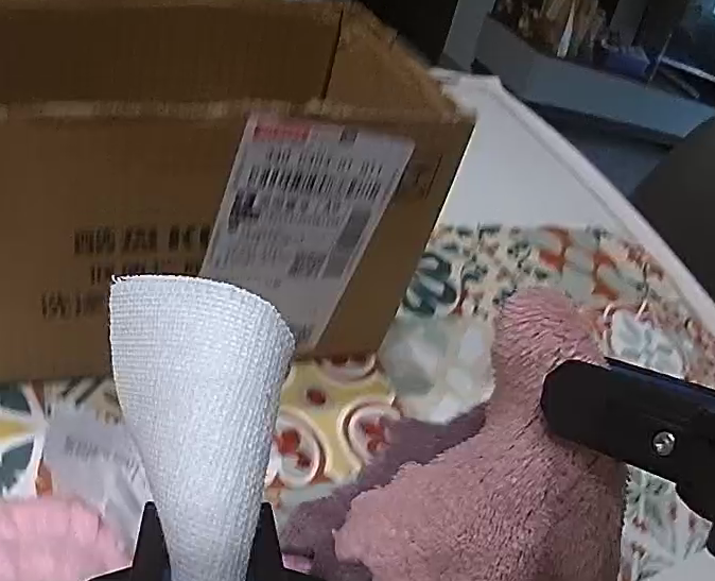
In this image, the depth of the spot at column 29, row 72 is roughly 31 cm.
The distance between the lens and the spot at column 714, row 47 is 293 cm.
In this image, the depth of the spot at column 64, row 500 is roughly 20 cm.
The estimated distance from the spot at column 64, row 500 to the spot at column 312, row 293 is 15 cm.
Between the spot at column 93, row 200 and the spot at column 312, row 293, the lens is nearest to the spot at column 93, row 200.
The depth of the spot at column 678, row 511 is 35 cm.
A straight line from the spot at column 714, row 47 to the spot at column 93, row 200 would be 363 cm long.
